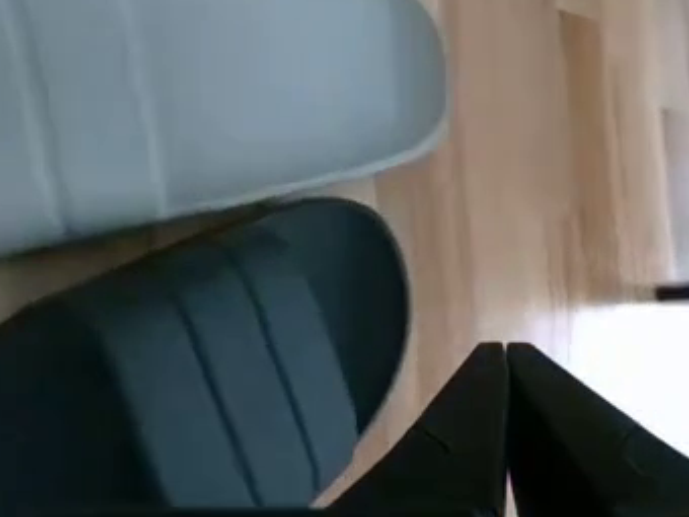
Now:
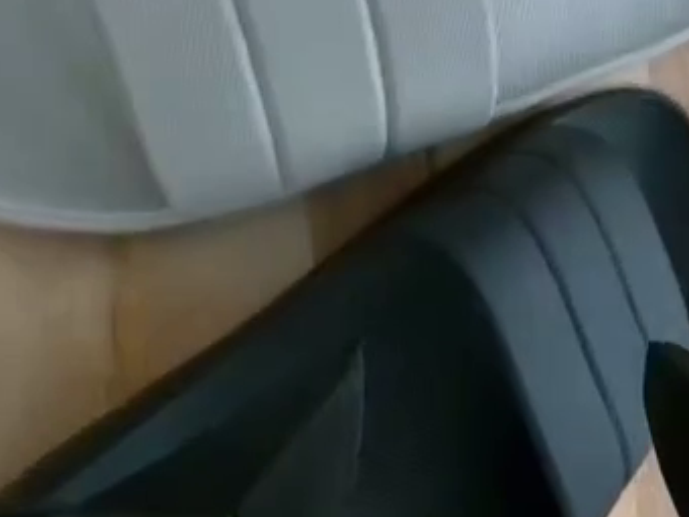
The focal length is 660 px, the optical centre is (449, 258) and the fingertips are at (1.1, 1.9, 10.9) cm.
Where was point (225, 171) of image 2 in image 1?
out of view
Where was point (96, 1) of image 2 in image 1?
out of view
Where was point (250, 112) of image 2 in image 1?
out of view
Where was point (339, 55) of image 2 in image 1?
[10, 148]
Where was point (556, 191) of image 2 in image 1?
[219, 277]
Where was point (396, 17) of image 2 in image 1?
[65, 122]
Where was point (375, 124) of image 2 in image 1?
[43, 207]
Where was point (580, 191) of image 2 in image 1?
[245, 279]
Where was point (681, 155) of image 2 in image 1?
[376, 259]
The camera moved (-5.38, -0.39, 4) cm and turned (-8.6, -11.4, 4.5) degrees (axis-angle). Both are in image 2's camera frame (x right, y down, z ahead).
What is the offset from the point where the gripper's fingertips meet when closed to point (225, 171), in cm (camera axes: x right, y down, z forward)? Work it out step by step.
Same point in image 1: out of view, so can't triangulate
Depth ≈ 12.9 cm
Right of the camera = (x − centre x) × depth ÷ focal length = (225 − 449) × 12.9 ÷ 660 = -4.4 cm
Down from the camera = (y − centre y) × depth ÷ focal length = (171 − 258) × 12.9 ÷ 660 = -1.7 cm
From the fingertips = (right, down, depth) − fingertips = (-4.4, -1.7, 12.9) − (1.1, 1.9, 10.9) = (-5.5, -3.6, 2.0) cm
Between the fingers? no
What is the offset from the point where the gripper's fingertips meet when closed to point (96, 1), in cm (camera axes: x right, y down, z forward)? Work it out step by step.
Same point in image 1: out of view, so can't triangulate
Depth ≈ 11.3 cm
Right of the camera = (x − centre x) × depth ÷ focal length = (96 − 449) × 11.3 ÷ 660 = -6.0 cm
Down from the camera = (y − centre y) × depth ÷ focal length = (1 − 258) × 11.3 ÷ 660 = -4.4 cm
From the fingertips = (right, down, depth) − fingertips = (-6.0, -4.4, 11.3) − (1.1, 1.9, 10.9) = (-7.1, -6.3, 0.4) cm
Between the fingers? no
